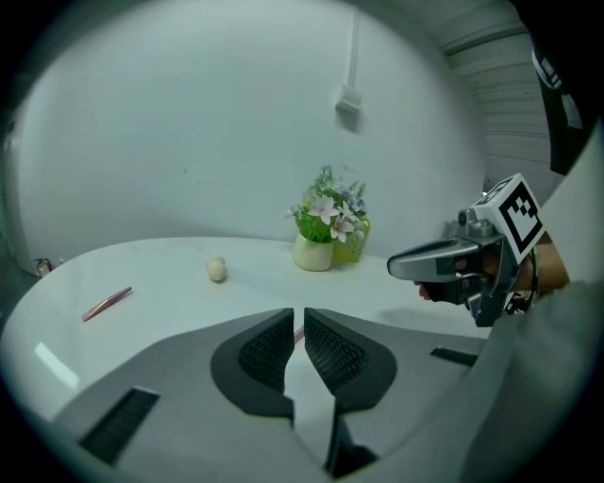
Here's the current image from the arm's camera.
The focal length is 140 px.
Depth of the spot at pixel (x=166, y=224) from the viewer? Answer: 42.3 centimeters, roughly.
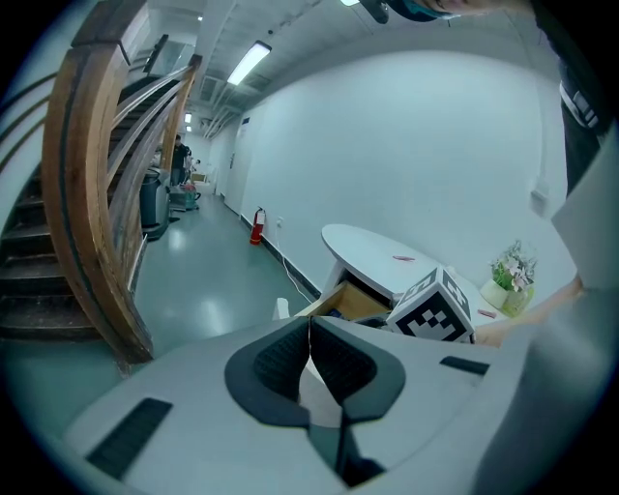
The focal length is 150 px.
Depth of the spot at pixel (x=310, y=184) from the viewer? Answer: 128.1 centimeters, roughly.
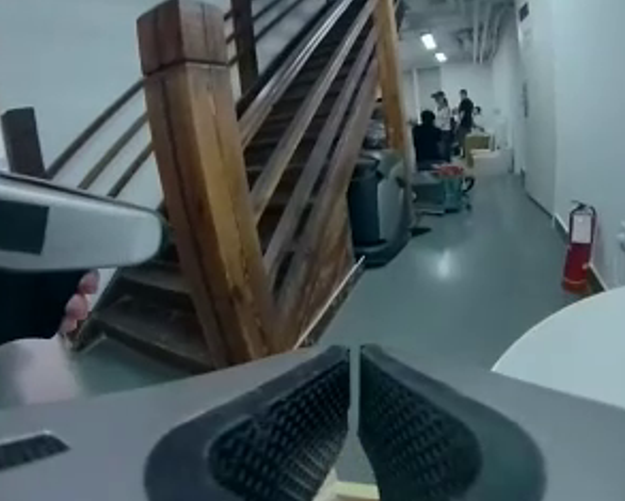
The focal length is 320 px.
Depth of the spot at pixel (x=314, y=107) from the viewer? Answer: 124.3 centimeters, roughly.
